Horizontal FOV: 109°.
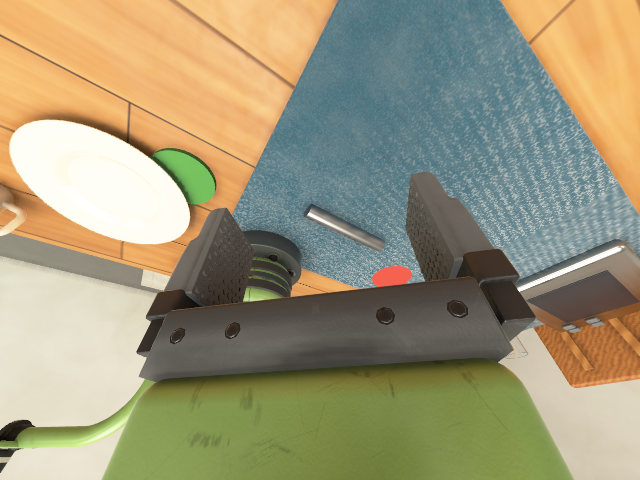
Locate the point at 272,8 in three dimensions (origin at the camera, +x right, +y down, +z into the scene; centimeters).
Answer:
(-4.9, -23.7, 23.6)

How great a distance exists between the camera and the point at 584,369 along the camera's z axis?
79.5cm

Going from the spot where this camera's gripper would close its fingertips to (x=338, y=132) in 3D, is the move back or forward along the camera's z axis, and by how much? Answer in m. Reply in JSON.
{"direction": "forward", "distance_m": 0.190}

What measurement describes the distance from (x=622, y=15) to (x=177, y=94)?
1.653 ft

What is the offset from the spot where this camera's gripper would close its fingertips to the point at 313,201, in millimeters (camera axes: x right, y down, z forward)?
(-12, -56, 278)

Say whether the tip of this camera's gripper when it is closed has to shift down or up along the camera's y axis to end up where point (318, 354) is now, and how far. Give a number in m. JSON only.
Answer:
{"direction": "down", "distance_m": 0.041}

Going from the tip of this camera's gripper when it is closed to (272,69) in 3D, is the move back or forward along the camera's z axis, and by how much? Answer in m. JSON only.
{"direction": "forward", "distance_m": 0.143}

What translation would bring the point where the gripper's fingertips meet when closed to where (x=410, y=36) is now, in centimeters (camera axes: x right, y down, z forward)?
(9.7, -20.6, 11.6)

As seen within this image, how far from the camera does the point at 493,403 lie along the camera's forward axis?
44mm

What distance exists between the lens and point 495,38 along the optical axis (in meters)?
0.249

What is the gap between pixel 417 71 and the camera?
27.0 centimetres

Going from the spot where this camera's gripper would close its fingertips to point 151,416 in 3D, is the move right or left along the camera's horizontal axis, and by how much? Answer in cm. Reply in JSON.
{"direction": "left", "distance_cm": 4.1}

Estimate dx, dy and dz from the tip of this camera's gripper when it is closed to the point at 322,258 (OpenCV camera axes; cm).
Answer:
(0.5, 5.5, 39.8)

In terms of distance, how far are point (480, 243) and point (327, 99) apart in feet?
0.925

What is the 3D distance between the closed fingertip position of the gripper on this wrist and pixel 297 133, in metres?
0.236

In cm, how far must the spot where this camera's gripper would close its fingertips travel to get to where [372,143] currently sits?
25.0

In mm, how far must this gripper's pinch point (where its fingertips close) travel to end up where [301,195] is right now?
277

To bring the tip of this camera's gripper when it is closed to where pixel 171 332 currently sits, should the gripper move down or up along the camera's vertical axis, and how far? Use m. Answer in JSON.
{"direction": "down", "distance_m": 0.041}

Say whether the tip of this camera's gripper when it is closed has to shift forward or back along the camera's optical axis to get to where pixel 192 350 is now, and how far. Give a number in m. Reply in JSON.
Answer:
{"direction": "back", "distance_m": 0.066}

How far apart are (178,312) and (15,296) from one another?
2.599 meters
